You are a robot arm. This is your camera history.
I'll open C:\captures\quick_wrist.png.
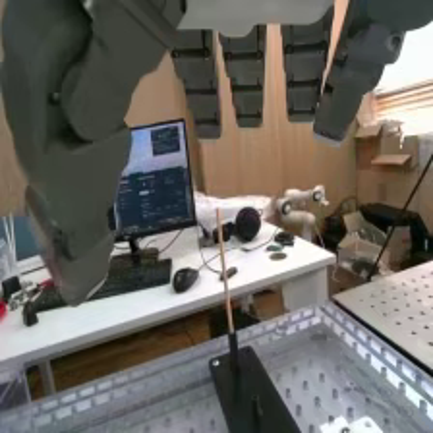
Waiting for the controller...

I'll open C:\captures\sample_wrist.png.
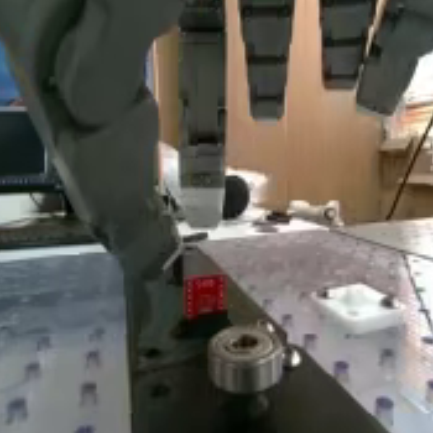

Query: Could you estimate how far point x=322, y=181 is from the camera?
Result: Around 303.1cm
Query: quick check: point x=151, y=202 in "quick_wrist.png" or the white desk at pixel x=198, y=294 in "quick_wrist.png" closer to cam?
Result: The white desk at pixel x=198, y=294 in "quick_wrist.png"
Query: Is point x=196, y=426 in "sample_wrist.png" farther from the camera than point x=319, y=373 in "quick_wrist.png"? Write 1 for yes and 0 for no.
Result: 0
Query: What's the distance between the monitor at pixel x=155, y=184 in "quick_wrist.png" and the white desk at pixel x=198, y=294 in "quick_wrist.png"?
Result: Around 42.5cm
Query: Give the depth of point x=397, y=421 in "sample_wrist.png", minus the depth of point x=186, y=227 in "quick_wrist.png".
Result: -93.1cm
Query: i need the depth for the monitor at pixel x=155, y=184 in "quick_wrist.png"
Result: Around 102.8cm
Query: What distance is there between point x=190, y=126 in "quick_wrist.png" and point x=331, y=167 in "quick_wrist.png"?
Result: Around 170.3cm
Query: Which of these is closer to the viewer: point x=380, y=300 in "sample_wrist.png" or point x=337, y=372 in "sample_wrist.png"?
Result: Point x=337, y=372 in "sample_wrist.png"
